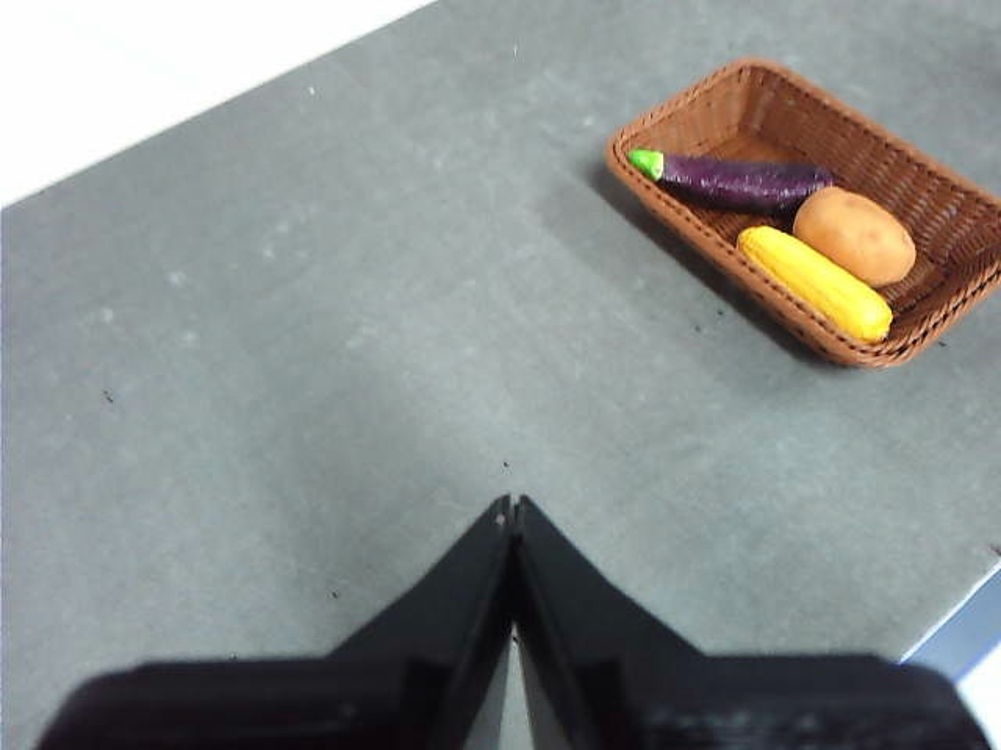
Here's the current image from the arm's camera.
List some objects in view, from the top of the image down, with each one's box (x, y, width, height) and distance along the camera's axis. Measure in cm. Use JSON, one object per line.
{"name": "brown wicker basket", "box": [607, 58, 394, 309], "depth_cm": 65.6}
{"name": "purple eggplant", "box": [629, 148, 205, 66], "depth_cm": 57.6}
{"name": "brown potato", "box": [793, 186, 124, 100], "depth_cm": 53.1}
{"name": "yellow corn cob", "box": [737, 227, 156, 115], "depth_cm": 50.1}

